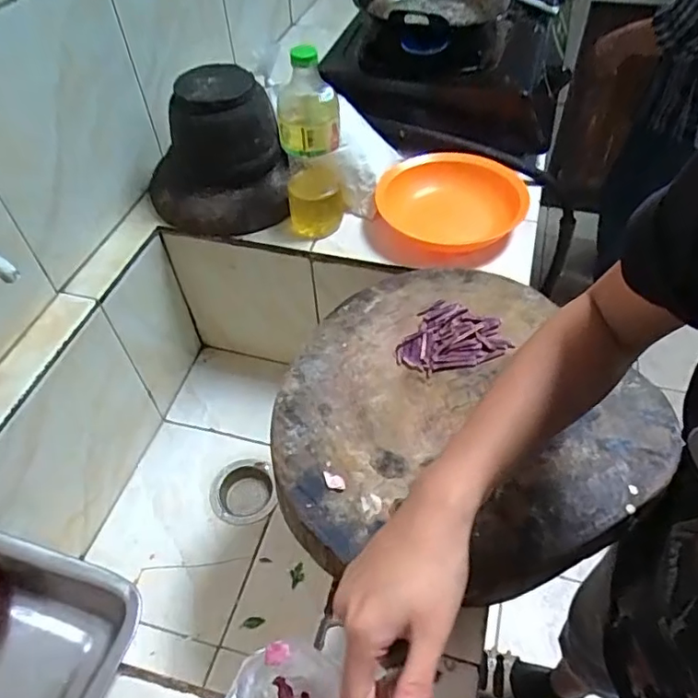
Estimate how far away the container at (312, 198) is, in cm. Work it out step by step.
Opposite edges: (316, 165), (316, 240)
True span ≈ 10.5 cm
Apparent span = 240 − 165 = 75 px
Focal length ≈ 560 px
Depth = focal length × true span ÷ apparent span = 560 × 10.5 ÷ 75 = 78.4 cm
